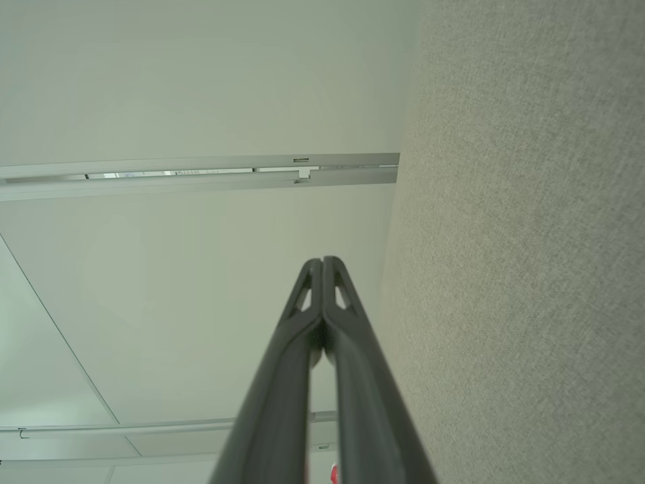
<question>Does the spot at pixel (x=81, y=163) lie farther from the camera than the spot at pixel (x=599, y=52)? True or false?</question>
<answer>True</answer>
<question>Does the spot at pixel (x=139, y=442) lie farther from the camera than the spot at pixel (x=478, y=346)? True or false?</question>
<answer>True</answer>
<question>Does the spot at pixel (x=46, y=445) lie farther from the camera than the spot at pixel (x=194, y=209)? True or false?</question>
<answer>True</answer>
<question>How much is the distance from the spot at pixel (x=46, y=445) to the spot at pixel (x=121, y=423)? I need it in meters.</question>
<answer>Straight-line distance, the spot at pixel (x=46, y=445) to the spot at pixel (x=121, y=423): 0.338 meters.</answer>
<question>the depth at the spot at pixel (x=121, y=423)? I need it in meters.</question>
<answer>In this image, the depth of the spot at pixel (x=121, y=423) is roughly 1.133 meters.</answer>
